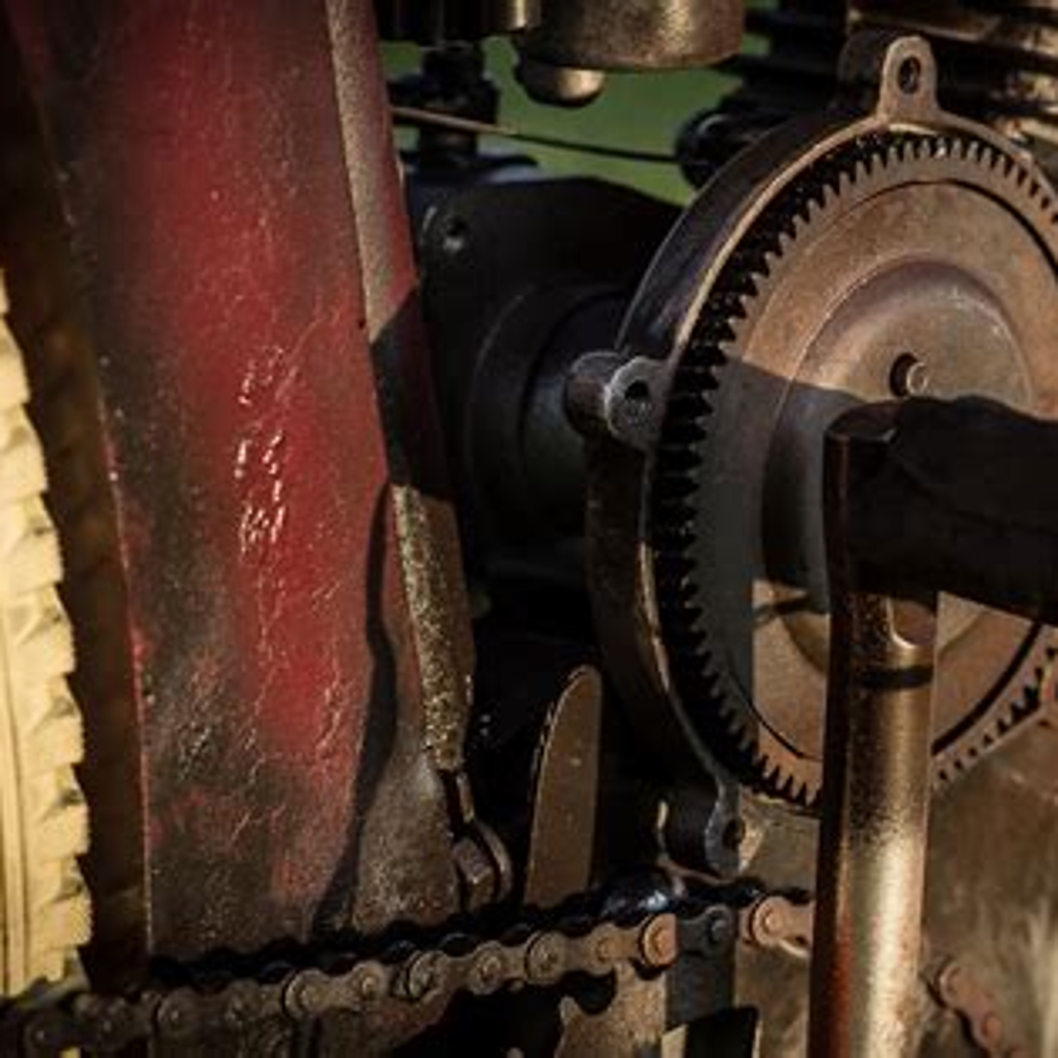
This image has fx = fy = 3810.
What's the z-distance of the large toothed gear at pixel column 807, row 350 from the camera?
0.608m

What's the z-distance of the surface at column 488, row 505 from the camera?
0.672m

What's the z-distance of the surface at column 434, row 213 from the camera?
0.668m

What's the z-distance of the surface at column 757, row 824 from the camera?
0.634m

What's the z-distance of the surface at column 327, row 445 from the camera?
0.573m

